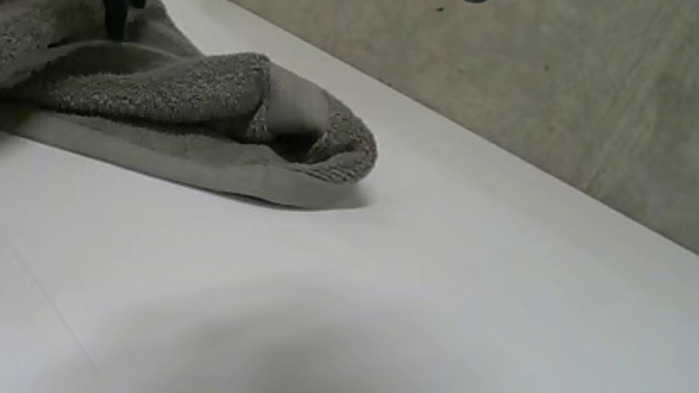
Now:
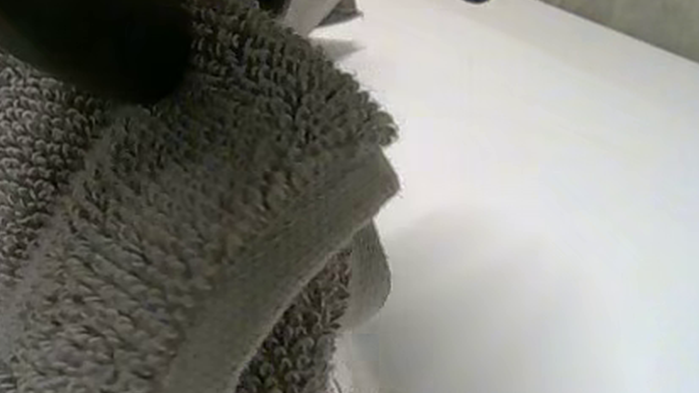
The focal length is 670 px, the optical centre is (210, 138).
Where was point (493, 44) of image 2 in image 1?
[525, 232]
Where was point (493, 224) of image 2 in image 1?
out of view
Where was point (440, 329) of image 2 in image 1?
out of view
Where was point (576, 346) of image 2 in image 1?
out of view
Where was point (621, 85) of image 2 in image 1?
[671, 301]
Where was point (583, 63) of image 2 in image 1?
[623, 267]
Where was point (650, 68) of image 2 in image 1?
[696, 281]
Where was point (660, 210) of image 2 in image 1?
out of view
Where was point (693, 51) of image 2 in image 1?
out of view
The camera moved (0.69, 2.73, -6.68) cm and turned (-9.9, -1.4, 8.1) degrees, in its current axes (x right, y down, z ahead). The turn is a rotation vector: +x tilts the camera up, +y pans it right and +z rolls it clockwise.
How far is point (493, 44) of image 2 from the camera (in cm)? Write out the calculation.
Match in image 1: (525, 232)
Lens distortion: small
With the camera's turn undone = (525, 232) rotated by (9.9, 1.4, -8.1) degrees = (546, 70)
Parallax in x = 546 - 493 = 53 px
Pixels from centre = 546 - 210 = 336 px
Depth = (focal length * move right - pixels from centre * move ahead) / parallax = (670 * 0.69 - 336 * (-6.68)) / 53 = (462.3 - (-2244.48)) / 53 = 2706.78 / 53 = 51.1 cm
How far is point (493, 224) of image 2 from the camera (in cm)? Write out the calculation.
Match in image 1: out of view, so can't triangulate
Estimated depth ≈ 29.2 cm
